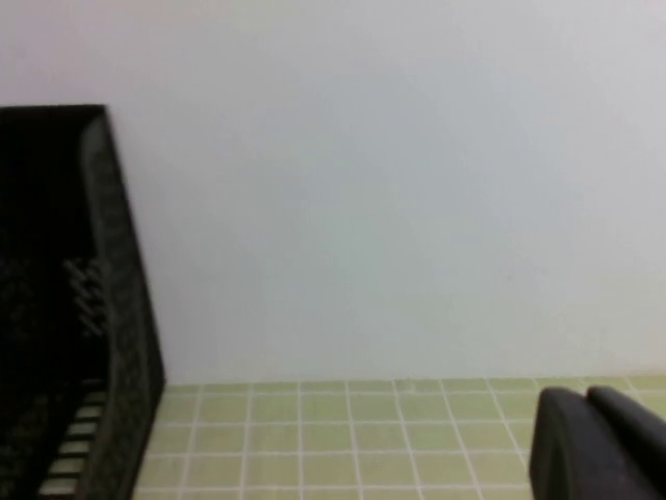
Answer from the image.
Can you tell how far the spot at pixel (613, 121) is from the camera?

approximately 0.521 metres

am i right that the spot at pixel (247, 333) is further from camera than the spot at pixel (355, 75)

yes

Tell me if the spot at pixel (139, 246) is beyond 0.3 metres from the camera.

yes

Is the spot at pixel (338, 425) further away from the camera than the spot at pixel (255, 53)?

yes

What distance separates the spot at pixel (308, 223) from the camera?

approximately 0.553 metres

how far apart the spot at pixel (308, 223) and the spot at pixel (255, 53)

approximately 0.149 metres

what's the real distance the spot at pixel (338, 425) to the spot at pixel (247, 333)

approximately 0.122 metres

